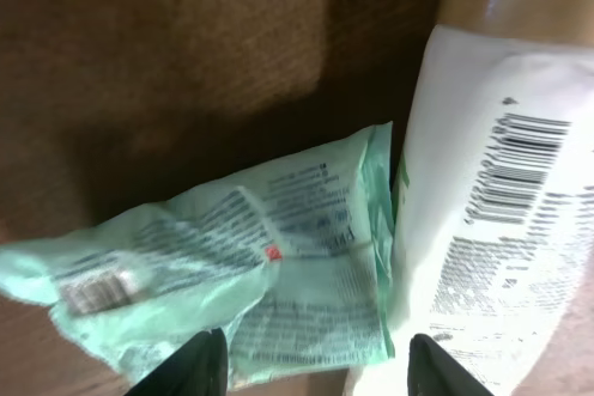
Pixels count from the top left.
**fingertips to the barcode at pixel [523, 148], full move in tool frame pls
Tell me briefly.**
You'd move 4.5 cm right, 5.0 cm up and 0.7 cm forward.

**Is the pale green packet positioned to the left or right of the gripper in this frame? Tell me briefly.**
Left, judging by the image.

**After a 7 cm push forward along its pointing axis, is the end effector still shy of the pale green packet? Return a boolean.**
false

